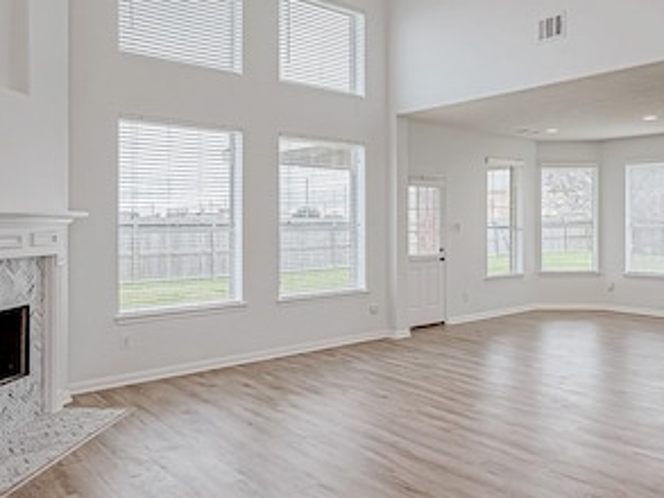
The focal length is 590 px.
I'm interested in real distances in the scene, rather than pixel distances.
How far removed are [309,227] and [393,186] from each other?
119cm

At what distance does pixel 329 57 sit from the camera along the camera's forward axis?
6745mm

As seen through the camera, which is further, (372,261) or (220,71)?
(372,261)

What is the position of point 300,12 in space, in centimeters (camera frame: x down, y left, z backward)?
(-263, 32, -649)

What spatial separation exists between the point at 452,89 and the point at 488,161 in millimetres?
2349

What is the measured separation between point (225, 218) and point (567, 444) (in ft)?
12.4

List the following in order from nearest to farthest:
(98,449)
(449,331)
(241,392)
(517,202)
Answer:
(98,449) → (241,392) → (449,331) → (517,202)

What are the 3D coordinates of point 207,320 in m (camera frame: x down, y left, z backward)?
(0.67, 1.16, -5.82)

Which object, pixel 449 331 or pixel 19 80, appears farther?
pixel 449 331

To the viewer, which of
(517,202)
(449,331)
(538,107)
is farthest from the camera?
(517,202)

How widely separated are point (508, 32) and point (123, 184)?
388cm

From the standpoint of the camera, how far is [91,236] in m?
5.16

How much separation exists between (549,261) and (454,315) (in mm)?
2137

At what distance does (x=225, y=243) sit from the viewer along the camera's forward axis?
19.7ft

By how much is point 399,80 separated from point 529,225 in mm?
3378

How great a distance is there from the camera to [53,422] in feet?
14.4

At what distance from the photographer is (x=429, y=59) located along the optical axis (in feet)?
21.4

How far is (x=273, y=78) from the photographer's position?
6.17 metres

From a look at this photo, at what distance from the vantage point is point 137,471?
348 centimetres

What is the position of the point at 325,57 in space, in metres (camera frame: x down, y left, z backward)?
(-2.20, 0.05, -6.70)

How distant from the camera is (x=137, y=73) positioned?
533cm

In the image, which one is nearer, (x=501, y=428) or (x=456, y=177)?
(x=501, y=428)

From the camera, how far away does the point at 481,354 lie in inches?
242
